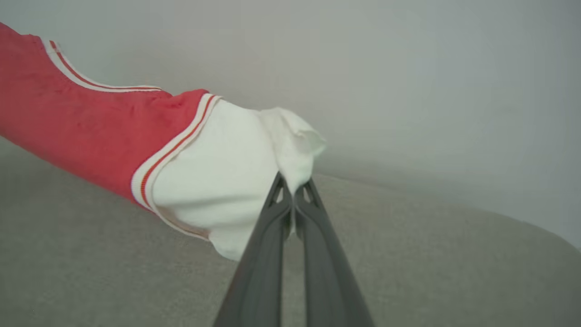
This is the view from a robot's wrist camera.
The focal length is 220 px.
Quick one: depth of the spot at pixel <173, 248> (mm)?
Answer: 237 mm
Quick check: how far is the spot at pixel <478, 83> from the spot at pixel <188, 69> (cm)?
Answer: 43.5 cm
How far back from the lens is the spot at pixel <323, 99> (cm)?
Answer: 35.3 cm
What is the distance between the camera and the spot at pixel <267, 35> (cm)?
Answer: 31.0 cm
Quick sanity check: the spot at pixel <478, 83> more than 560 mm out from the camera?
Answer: No
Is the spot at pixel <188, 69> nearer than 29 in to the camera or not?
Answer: Yes
